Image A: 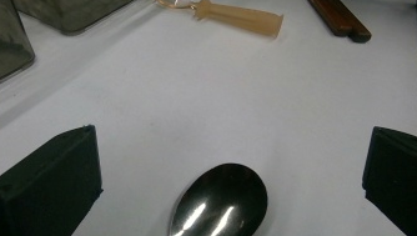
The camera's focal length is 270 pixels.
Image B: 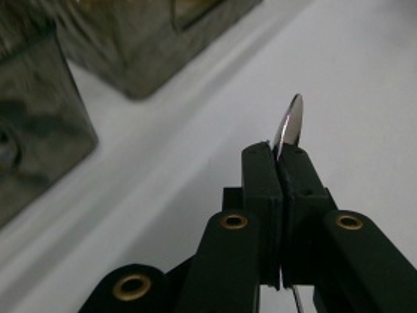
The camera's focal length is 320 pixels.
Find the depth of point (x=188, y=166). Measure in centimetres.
about 18.3 cm
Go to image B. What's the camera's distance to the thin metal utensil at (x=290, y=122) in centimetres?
about 12.1 cm
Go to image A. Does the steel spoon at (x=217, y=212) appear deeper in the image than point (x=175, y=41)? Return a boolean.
false
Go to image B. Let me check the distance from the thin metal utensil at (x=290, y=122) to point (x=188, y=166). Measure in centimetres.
about 7.7 cm
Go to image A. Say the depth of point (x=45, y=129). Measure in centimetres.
about 15.6 cm
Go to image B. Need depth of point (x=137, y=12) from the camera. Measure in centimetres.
about 15.4 cm
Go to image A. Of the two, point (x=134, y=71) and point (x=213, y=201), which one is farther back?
point (x=134, y=71)
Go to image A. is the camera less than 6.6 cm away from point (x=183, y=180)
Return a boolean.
false
